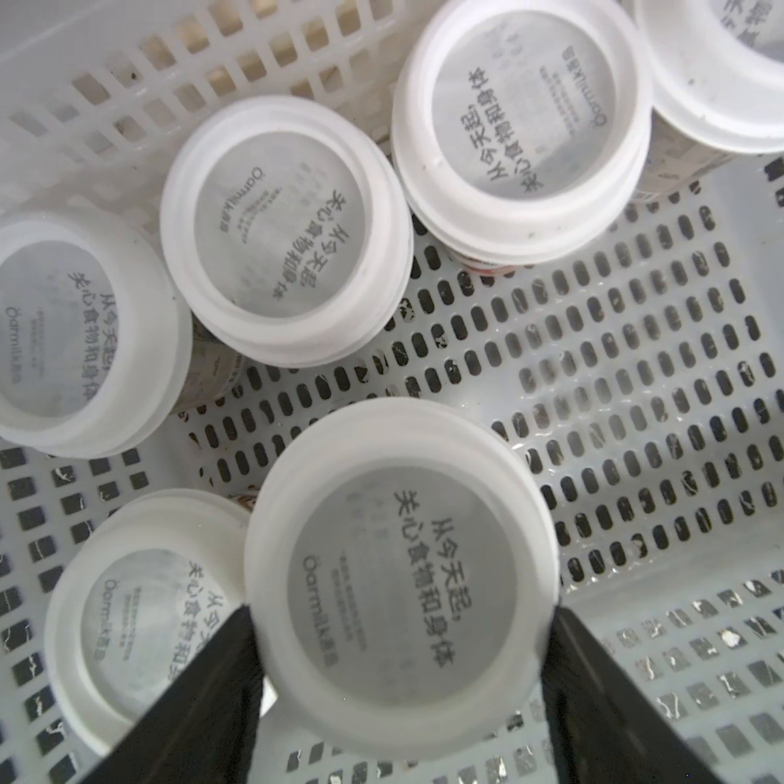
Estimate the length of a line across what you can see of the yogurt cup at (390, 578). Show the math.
True span ~ 6.5 cm
Edges: (245, 578), (558, 578)
Apparent span = 558 - 245 = 313 px
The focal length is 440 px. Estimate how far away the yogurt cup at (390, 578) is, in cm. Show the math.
Distance from the camera = focal length * true span / apparent span = 440 * 6.5 / 313 = 9.1 cm
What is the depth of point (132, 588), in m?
0.126
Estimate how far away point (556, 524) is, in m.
0.193
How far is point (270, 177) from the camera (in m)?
0.123
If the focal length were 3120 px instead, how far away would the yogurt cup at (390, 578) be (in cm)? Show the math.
Distance from the camera = focal length * true span / apparent span = 3120 * 6.5 / 313 = 64.8 cm
